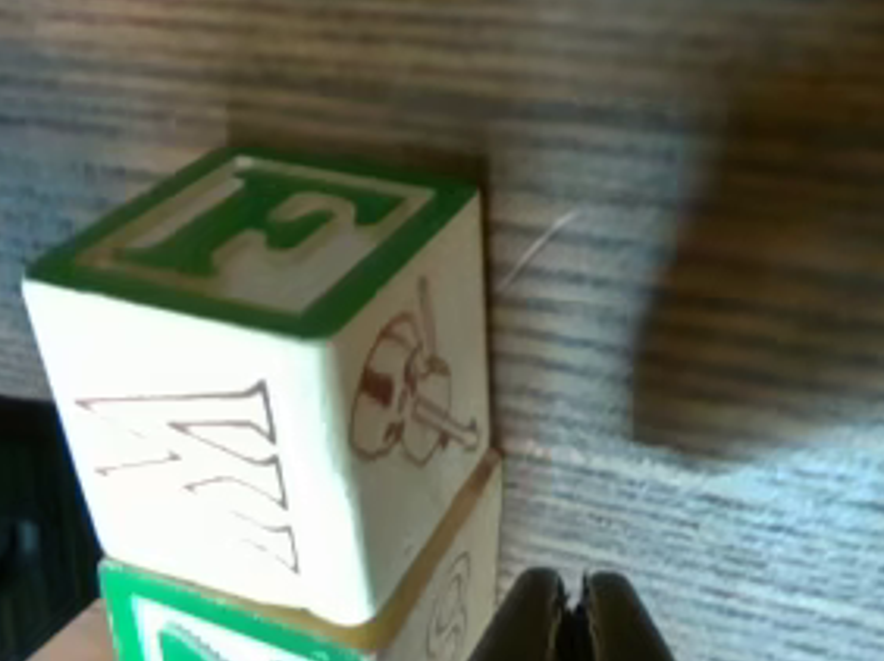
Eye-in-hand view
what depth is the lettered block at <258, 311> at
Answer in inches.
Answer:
3.0 inches.
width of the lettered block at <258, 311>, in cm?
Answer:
3.9 centimeters.
